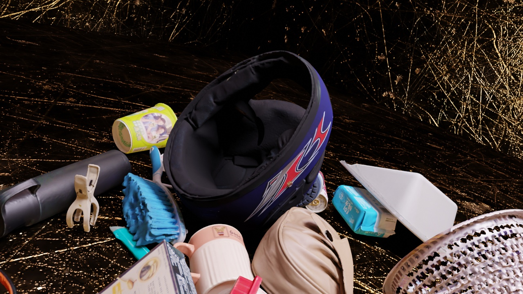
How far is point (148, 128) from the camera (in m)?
0.824
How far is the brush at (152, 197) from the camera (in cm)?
68.2
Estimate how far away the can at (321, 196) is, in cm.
87.1
